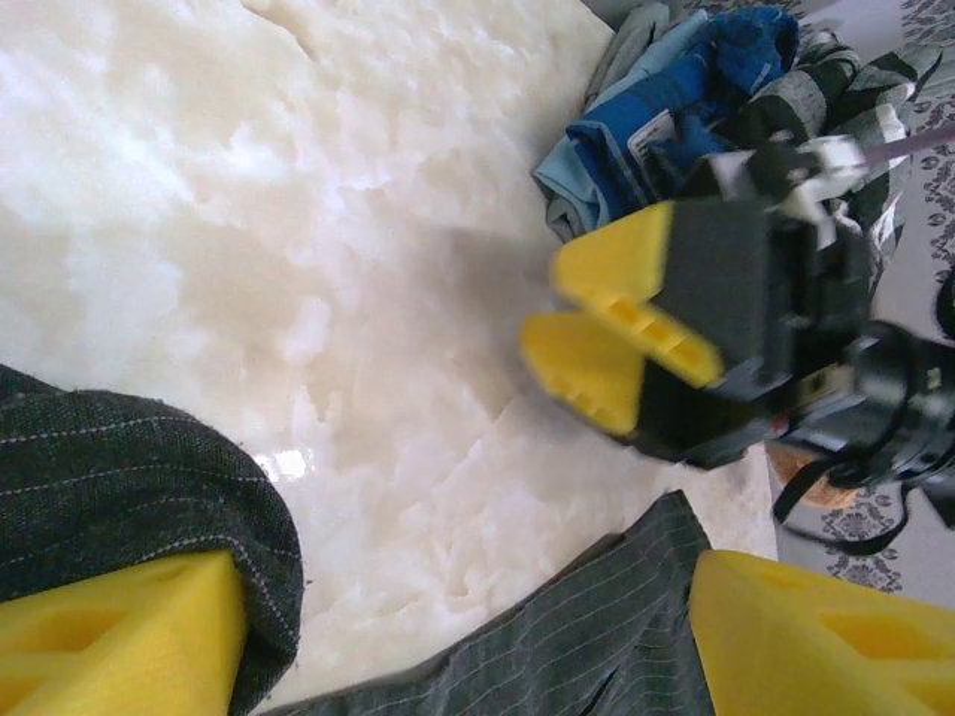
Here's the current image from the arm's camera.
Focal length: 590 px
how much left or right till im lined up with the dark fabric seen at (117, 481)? From here, 6.8 cm left.
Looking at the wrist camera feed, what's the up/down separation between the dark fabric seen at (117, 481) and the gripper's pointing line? Offset is 0.3 cm up.
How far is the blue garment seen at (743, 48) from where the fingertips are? The fingertips are 33.2 cm from the blue garment seen at (743, 48).
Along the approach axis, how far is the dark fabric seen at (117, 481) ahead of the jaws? About 2.0 cm.
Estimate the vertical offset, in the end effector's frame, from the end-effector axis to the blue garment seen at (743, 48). For the arm to point straight at the blue garment seen at (743, 48), its up/down shift in the tool frame is 8.7 cm up.
